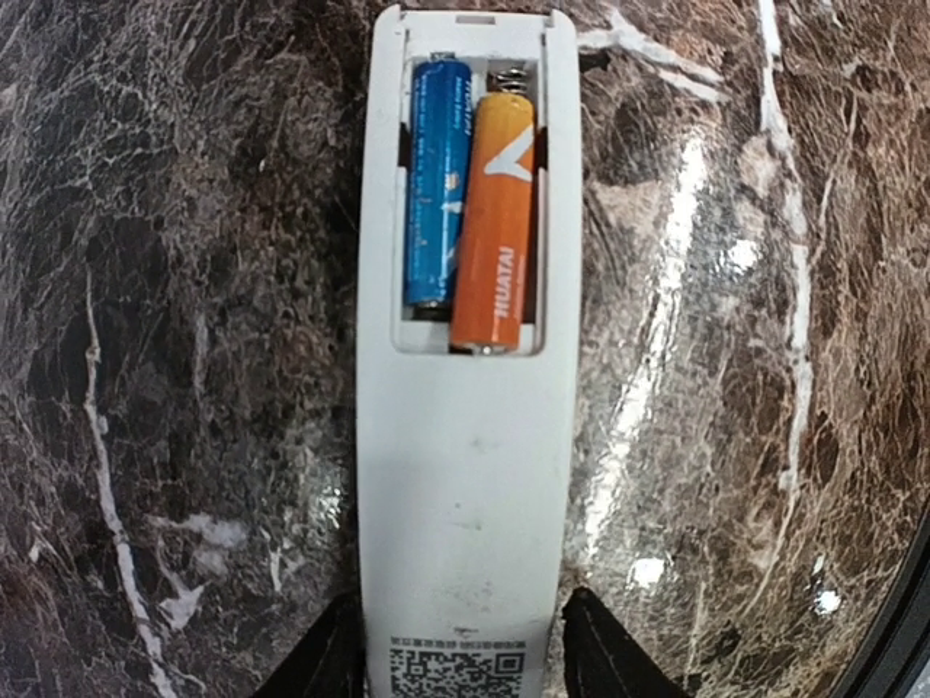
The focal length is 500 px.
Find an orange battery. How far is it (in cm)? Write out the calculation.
Location: (499, 204)
Edge pixels: (464, 220), (530, 226)
Size in pixels = √((530 − 464)² + (226 − 220)²) = 66 px
Actual size ≈ 1.0 cm
Depth = focal length × actual size / size in pixels = 500 × 1.0 / 66 = 7.6 cm
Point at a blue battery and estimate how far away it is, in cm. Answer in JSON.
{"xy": [441, 131], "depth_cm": 7.5}
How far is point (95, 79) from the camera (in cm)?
9.3
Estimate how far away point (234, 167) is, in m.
0.10
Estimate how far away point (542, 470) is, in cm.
7.7
